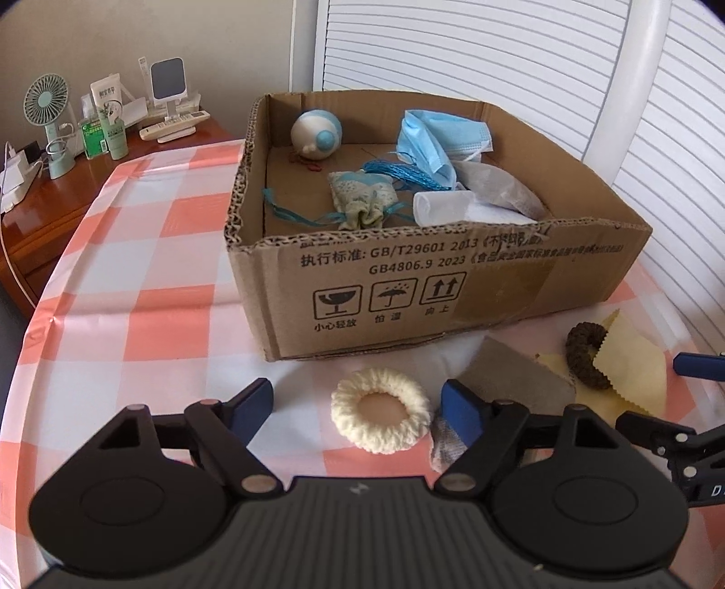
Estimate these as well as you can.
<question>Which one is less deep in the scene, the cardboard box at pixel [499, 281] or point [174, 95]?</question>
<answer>cardboard box at pixel [499, 281]</answer>
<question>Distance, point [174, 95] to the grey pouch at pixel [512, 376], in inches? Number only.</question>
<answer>25.9</answer>
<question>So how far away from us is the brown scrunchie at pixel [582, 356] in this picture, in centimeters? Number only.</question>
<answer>16.7</answer>
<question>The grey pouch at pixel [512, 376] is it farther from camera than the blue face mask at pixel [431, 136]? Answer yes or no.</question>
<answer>no</answer>
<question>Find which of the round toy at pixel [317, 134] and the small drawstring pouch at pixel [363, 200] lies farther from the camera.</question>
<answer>round toy</answer>
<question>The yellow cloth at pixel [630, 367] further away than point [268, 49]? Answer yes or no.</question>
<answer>no</answer>
